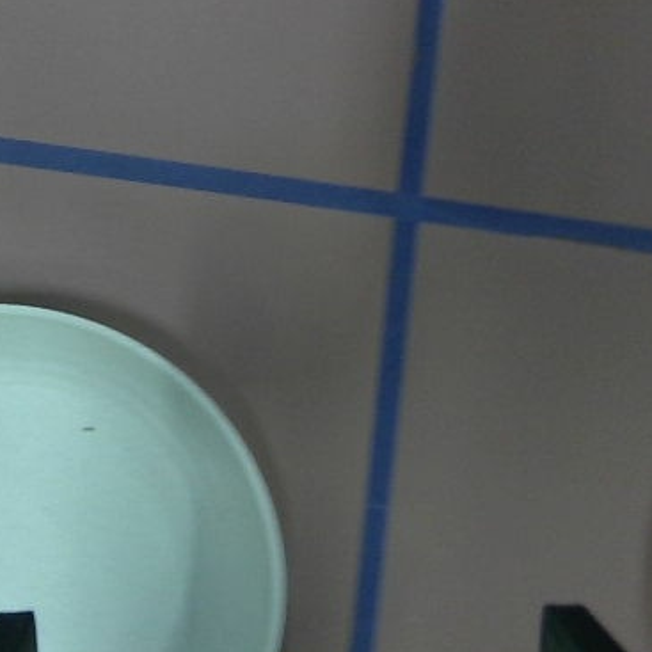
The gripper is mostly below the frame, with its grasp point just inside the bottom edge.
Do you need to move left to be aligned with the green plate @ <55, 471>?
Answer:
yep
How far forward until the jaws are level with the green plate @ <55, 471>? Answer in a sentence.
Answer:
Looking down the gripper's axis, the fingertips are behind the green plate @ <55, 471> by 0.150 meters.
